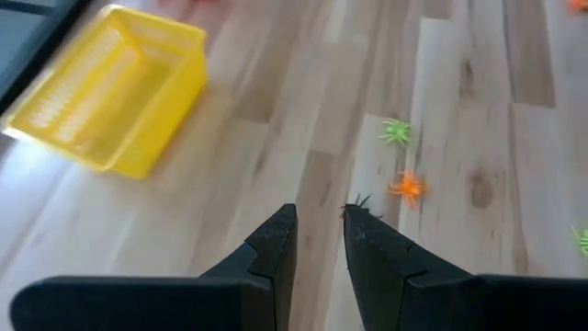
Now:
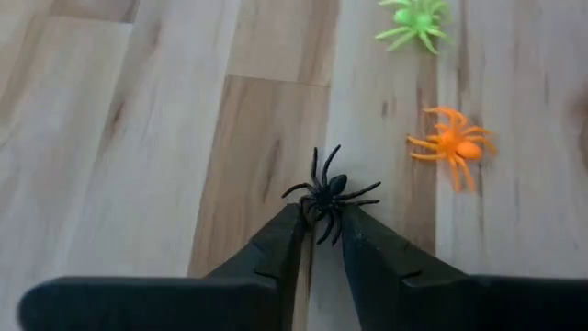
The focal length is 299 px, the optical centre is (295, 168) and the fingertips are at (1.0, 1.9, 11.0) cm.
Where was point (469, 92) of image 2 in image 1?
[419, 165]
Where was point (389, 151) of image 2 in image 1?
[379, 189]
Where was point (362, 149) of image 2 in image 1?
[367, 188]
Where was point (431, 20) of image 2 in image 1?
[403, 132]
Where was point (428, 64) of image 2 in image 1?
[402, 151]
